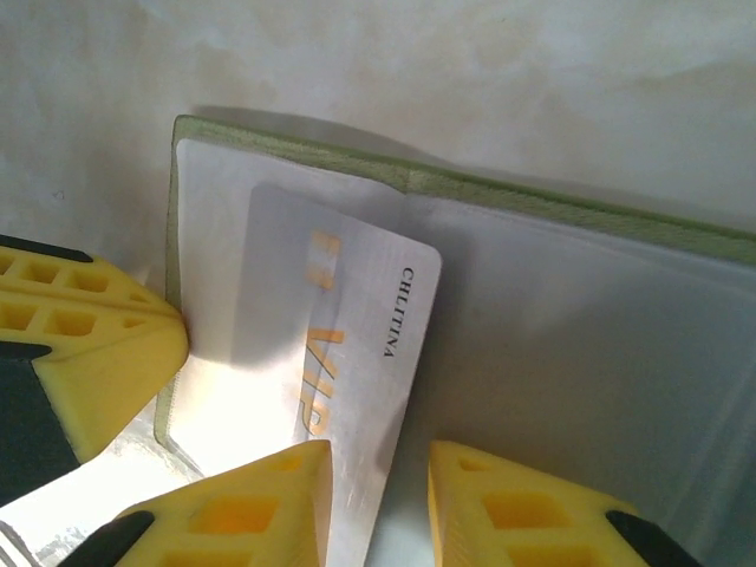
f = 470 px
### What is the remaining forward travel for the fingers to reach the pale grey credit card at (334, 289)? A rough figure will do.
3cm

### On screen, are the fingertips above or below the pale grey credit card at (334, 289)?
Below

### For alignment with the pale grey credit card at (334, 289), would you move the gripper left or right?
Left

